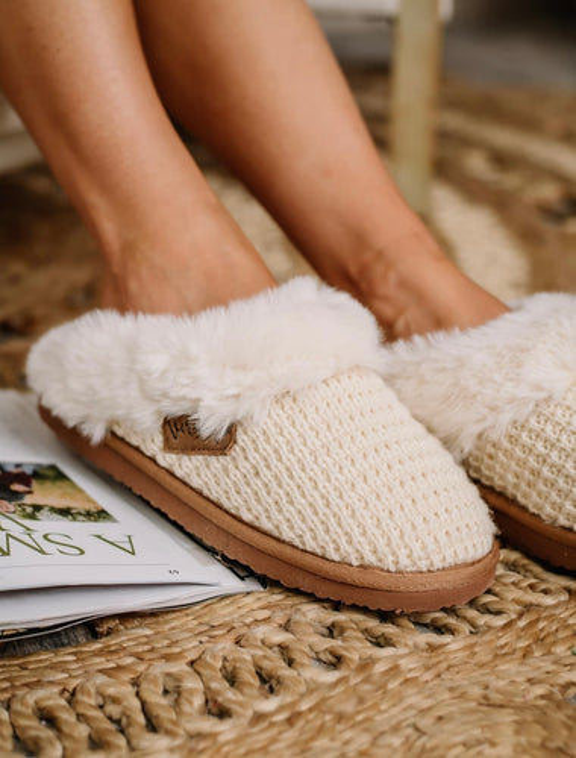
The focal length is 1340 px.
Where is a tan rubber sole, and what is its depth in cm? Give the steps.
Pixel: (276, 549)
Endpoints: (44, 417), (467, 599)
Size in the image = sqrt((467 - 44)**2 + (599 - 417)**2) = 460 px
Actual size ~ 22.3 cm
Distance = focal length * actual size / size in the image = 1340 * 22.3 / 460 = 65.0 cm
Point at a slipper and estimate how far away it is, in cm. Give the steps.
Pixel: (273, 446)
Endpoints: (50, 332), (496, 560)
Size in the image = sqrt((496 - 50)**2 + (560 - 332)**2) = 501 px
Actual size ~ 24.2 cm
Distance = focal length * actual size / size in the image = 1340 * 24.2 / 501 = 64.7 cm
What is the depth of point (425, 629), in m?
0.64
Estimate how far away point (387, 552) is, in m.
0.62
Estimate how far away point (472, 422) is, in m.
0.68
